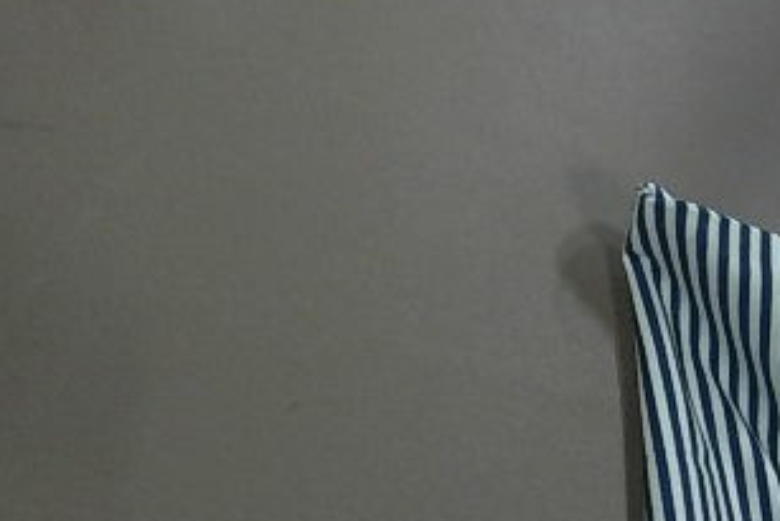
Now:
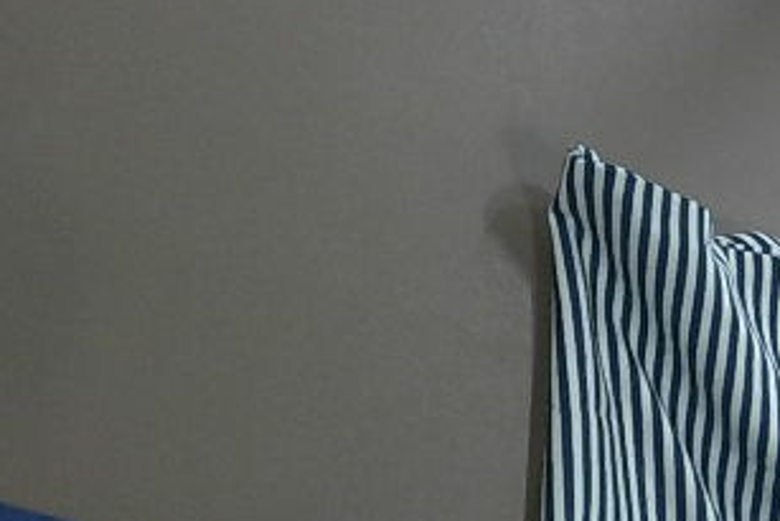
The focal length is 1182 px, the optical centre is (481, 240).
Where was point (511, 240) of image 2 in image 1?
[587, 290]
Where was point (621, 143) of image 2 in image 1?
[690, 178]
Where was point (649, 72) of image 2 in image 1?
[712, 102]
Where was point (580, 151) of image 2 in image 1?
[650, 189]
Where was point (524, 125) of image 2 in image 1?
[589, 170]
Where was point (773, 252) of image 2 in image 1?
out of view
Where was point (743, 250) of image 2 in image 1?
out of view
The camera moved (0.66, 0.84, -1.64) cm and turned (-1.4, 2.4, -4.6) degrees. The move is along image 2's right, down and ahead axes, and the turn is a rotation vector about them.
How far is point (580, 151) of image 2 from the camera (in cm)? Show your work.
Same point in image 1: (650, 189)
Lens distortion: small
Without the rotation = (650, 189) rotated by (1.4, -2.4, 4.6) degrees = (605, 172)
Disparity in x = 605 - 580 = 25 px
Pixels from centre = 605 - 481 = 124 px
Depth = (focal length × move right - pixels from centre × move ahead) / disparity = (1182 × 0.66 - 124 × (-1.64)) / 25 = (780.12 - (-203.36)) / 25 = 983.48 / 25 = 39.3 cm
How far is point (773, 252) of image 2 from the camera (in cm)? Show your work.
Same point in image 1: out of view, so can't triangulate
Depth ≈ 41.6 cm
